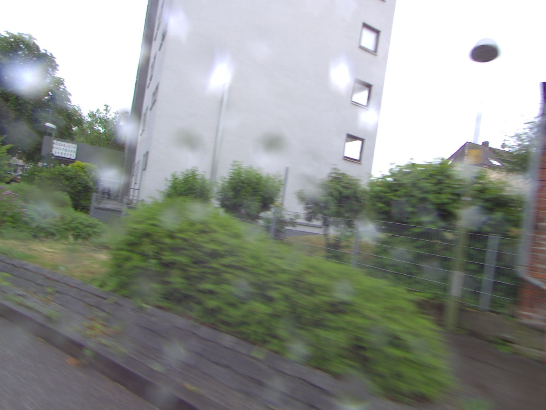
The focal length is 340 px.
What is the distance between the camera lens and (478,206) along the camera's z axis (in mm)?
5289

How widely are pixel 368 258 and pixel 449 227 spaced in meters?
2.29

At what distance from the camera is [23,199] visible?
8040 millimetres

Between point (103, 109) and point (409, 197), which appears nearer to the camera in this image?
point (409, 197)

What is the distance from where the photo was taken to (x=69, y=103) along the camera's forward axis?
41.9m

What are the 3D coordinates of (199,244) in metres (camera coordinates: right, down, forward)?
(-0.77, 0.40, 3.56)

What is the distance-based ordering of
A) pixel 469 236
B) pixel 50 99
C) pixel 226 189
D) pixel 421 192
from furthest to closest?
pixel 50 99 > pixel 226 189 > pixel 421 192 > pixel 469 236

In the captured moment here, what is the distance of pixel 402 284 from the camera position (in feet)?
18.4

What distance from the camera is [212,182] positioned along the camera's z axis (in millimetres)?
11630

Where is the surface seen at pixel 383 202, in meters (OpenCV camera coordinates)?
(2.20, -0.04, 6.61)

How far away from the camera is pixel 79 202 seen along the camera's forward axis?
61.2 feet

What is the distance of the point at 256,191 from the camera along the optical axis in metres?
9.66

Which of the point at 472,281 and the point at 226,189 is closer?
the point at 472,281

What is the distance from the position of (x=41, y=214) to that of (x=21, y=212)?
63 centimetres

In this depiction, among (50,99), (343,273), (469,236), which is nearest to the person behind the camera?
(469,236)

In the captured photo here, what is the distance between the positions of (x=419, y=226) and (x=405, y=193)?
2.44ft

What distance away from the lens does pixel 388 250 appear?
20.7 feet

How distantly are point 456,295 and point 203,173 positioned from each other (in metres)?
11.0

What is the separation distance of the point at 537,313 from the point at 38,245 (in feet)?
25.5

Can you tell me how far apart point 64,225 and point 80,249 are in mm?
1650

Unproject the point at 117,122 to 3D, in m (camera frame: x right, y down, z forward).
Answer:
(-23.45, -12.01, 52.30)

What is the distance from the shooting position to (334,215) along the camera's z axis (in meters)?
7.34

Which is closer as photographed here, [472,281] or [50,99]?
[472,281]
